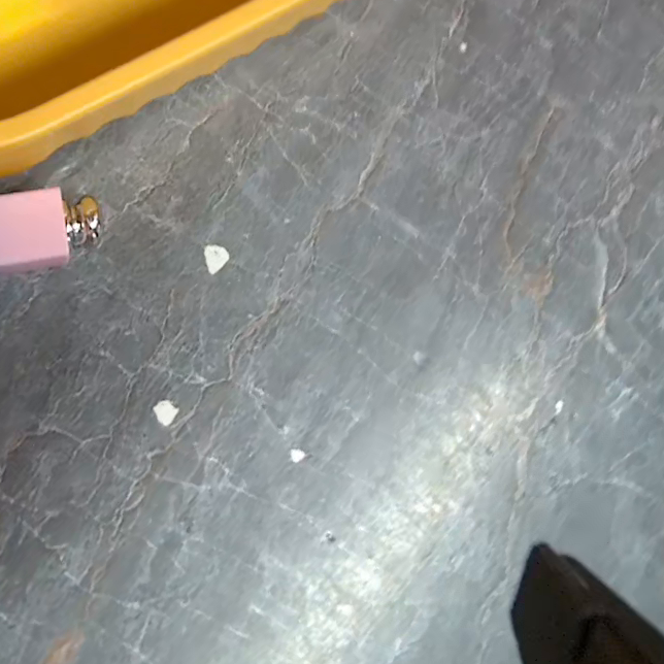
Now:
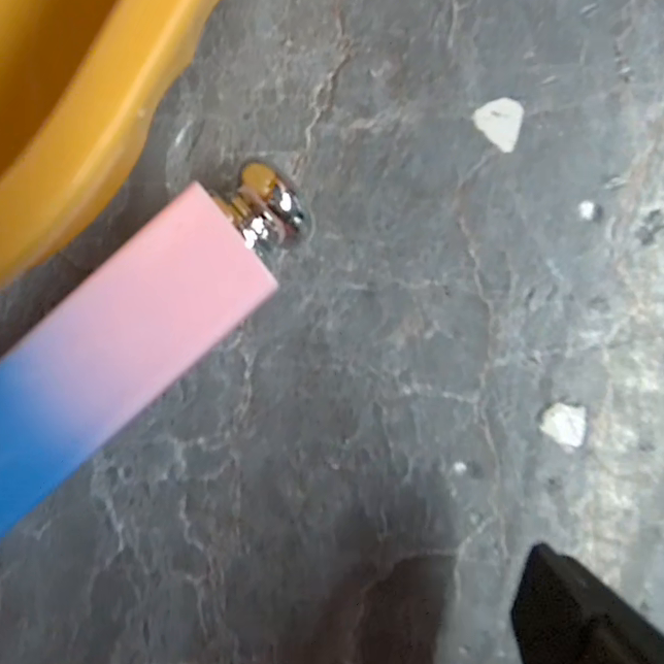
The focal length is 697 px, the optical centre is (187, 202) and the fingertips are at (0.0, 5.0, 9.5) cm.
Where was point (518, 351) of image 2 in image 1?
[163, 365]
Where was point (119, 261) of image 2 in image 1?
[0, 198]
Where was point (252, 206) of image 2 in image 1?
[78, 216]
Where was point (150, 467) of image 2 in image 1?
out of view
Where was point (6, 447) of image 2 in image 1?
out of view
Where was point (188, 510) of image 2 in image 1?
out of view
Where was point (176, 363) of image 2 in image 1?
[3, 259]
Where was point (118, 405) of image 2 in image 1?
out of view
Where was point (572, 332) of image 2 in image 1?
[193, 372]
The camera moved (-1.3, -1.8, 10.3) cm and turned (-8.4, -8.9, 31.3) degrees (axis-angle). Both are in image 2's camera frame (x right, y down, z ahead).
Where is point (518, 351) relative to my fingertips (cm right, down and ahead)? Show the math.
In image 1: (163, 365)
Lens distortion: small
With the camera's turn undone = (163, 365) rotated by (8.4, 8.9, -31.3) degrees = (327, 226)
Shift in x = 327 − 518 = -191 px
Pixels from centre = 327 − 187 = 140 px
Depth = (focal length × move right − pixels from centre × move ahead) / shift = (697 × (-1.3) − 140 × 10.3) / (-191) = (-906.1 − 1442) / (-191) = -2348.1 / (-191) = 12.3 cm
Right of the camera = (x − centre x) × depth / focal length = (518 − 187) × 12.3 / 697 = 5.8 cm
Down from the camera = (y − centre y) × depth / focal length = (351 − 202) × 12.3 / 697 = 2.6 cm
Offset = (right, down, depth) − fingertips = (5.8, 2.6, 12.3) − (0.0, 5.0, 9.5) = (5.8, -2.4, 2.8) cm
Between the fingers? no
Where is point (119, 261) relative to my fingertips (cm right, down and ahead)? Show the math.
In image 1: (0, 198)
Lens distortion: small
With the camera's turn undone = (0, 198) rotated by (8.4, 8.9, -31.3) degrees = (104, 169)
Shift in y = 169 − 261 = -92 px
Pixels from centre = 169 − 202 = -33 px
Depth = (focal length × move down − pixels from centre × move ahead) / shift = (697 × (-1.8) − (-33) × 10.3) / (-92) = (-1254.6 − (-339.9)) / (-92) = -914.7 / (-92) = 9.9 cm
Right of the camera = (x − centre x) × depth / focal length = (119 − 187) × 9.9 / 697 = -1.0 cm
Down from the camera = (y − centre y) × depth / focal length = (261 − 202) × 9.9 / 697 = 0.8 cm
Offset = (right, down, depth) − fingertips = (-1.0, 0.8, 9.9) − (0.0, 5.0, 9.5) = (-1.0, -4.2, 0.4) cm
Between the fingers? no
